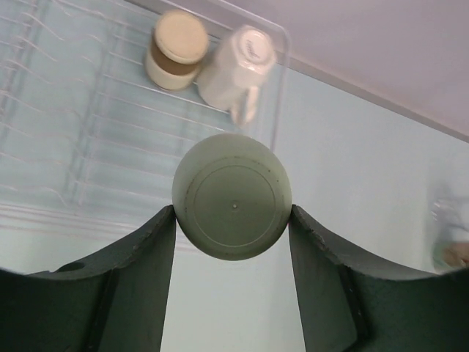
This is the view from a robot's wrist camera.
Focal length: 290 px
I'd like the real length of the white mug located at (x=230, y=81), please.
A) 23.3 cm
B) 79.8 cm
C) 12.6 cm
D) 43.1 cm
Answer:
C
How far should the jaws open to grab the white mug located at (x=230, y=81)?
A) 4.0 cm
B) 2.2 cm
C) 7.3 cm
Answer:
C
